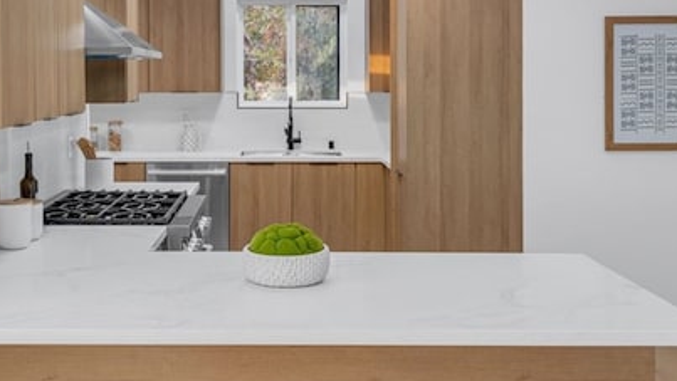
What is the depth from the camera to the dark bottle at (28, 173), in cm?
315.2
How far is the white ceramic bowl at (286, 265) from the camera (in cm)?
215.6
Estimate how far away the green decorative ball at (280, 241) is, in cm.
219.5
